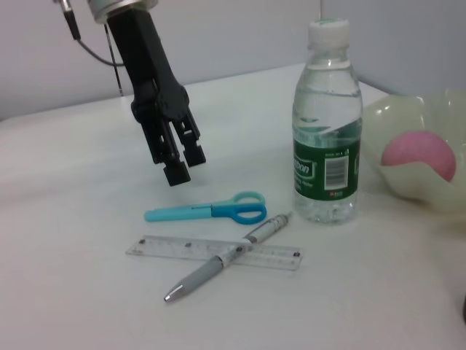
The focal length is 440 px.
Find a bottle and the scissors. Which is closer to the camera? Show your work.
Bottle: at (327, 124), depth ≈ 36.7 cm
Scissors: at (212, 211), depth ≈ 44.5 cm
Compare the depths: 36.7 < 44.5
Closer to the camera: bottle
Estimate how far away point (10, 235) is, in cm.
44.7
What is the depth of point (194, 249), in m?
0.40
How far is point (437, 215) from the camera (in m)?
0.42
